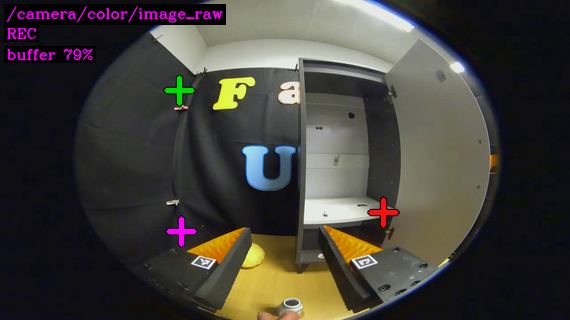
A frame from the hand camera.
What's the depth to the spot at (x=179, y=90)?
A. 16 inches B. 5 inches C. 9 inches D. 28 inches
D
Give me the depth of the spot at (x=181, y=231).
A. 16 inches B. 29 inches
B
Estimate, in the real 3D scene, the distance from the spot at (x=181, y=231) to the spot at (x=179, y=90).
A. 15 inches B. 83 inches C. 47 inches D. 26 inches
C
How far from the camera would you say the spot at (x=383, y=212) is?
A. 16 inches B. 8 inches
A
